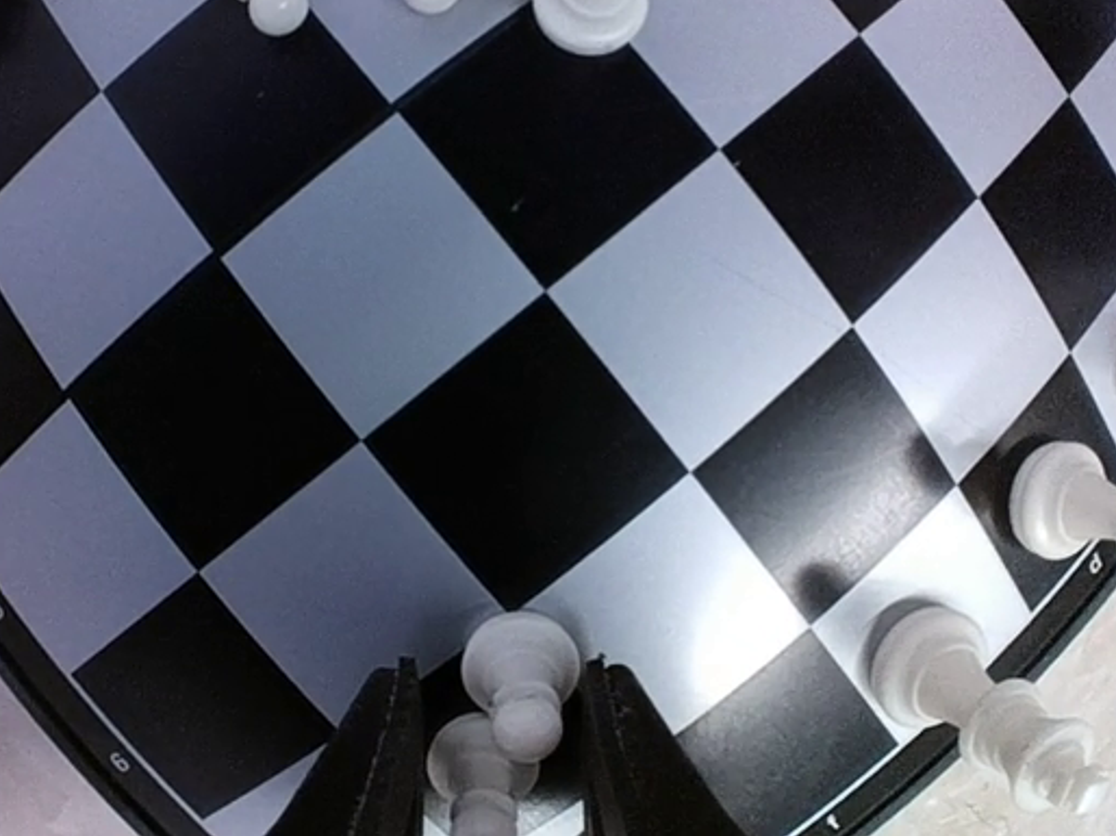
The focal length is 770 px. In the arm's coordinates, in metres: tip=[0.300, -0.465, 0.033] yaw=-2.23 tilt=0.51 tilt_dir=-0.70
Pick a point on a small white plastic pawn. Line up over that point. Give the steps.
Small white plastic pawn: at (522, 667)
Going straight down, the gripper lands at: (500, 698)
Gap right in the picture ≈ 0.003 m
Gap up in the picture ≈ 0.006 m
Picture right, in the arm's axes = (cos(yaw), sin(yaw)) = (cos(-2.23), sin(-2.23)) = (-0.612, -0.790)
Picture up, in the arm's axes = (-sin(yaw), cos(yaw)) = (0.790, -0.612)
Move = gap right × picture right + gap up × picture up = 0.003 × (-0.612, -0.790) + 0.006 × (0.790, -0.612) = (0.003, -0.006) m
Target = tip + move = (0.300, -0.465) + (0.003, -0.006) = (0.303, -0.471) m
Distance to move = √(0.003² + (-0.006)²) = 0.007 m
Lined up to begin with (within 0.02 m)? 0.007 < 0.02, so yes
